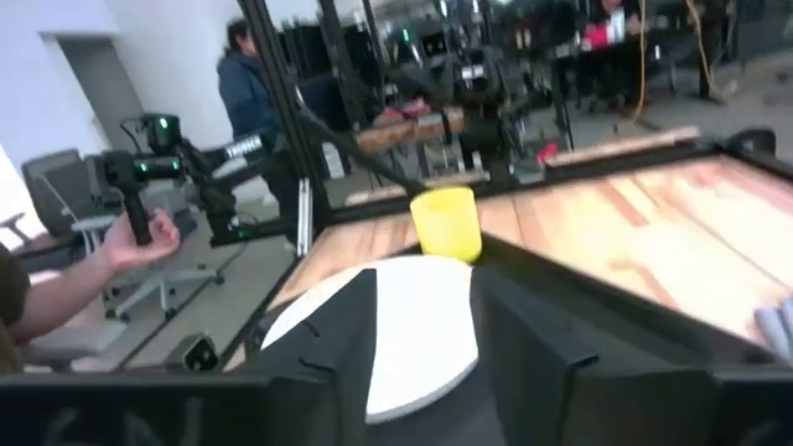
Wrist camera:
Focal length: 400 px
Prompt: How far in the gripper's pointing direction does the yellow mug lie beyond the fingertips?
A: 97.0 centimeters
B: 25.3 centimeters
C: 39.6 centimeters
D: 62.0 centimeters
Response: C: 39.6 centimeters

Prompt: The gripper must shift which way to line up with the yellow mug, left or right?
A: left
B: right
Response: B: right

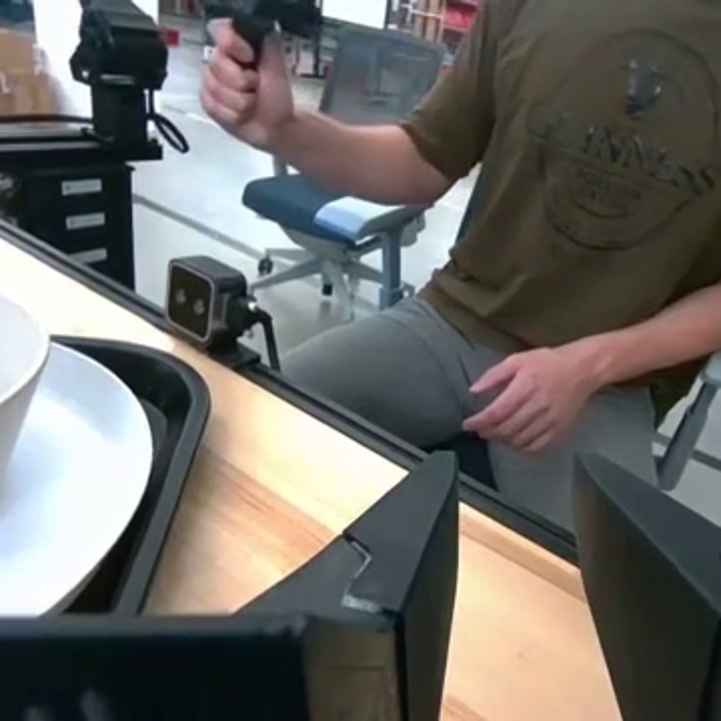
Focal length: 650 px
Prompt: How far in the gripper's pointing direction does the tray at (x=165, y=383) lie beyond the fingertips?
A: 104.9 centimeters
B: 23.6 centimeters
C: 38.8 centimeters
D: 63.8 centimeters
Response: B: 23.6 centimeters

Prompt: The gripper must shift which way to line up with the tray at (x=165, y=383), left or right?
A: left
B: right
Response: A: left

